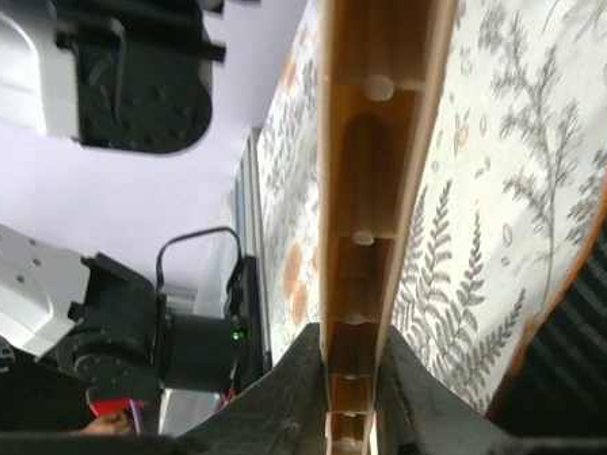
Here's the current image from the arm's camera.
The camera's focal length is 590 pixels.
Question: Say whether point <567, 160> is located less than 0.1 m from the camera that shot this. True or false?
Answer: False

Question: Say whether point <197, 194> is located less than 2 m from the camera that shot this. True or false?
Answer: True

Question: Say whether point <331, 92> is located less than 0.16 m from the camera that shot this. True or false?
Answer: True

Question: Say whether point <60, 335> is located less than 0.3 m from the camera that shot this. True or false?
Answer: False

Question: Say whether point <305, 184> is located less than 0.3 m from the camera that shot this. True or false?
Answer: False

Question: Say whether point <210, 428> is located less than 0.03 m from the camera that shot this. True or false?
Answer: False

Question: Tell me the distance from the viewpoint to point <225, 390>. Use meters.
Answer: 0.472

